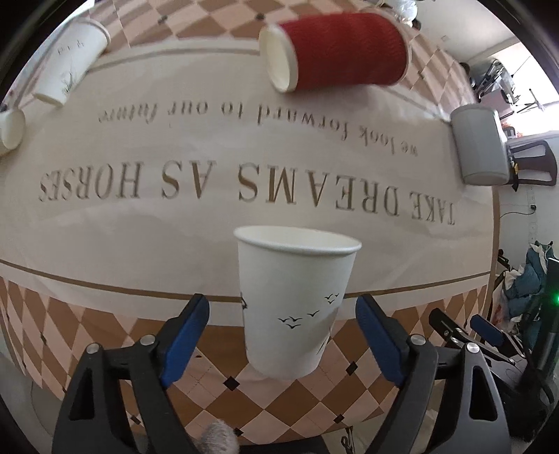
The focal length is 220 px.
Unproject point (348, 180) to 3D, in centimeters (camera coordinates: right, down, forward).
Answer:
(5.7, -4.8, 17.1)

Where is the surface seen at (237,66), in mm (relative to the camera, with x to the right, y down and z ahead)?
(-39, -154, 147)

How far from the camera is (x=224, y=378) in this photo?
15.3 cm

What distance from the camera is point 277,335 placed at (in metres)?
0.100

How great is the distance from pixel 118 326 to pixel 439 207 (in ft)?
1.151

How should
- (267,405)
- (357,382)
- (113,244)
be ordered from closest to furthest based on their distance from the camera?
(113,244)
(267,405)
(357,382)

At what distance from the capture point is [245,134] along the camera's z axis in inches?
5.97

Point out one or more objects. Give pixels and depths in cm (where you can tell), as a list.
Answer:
- white paper cup [297,304]: 9.4 cm
- grey cup [479,143]
- tablecloth [245,217]: 15.4 cm
- red ribbed cup [335,52]

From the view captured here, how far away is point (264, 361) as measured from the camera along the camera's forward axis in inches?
4.30

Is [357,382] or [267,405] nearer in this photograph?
[267,405]

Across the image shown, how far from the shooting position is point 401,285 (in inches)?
7.48

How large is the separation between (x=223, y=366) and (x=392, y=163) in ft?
0.798

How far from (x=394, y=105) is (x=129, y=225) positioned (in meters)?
0.285

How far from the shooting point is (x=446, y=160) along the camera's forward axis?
206mm

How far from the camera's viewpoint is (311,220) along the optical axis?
165mm

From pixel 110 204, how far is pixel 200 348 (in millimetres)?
136

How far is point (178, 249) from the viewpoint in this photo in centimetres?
14.4

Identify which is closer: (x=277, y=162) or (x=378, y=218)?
(x=277, y=162)
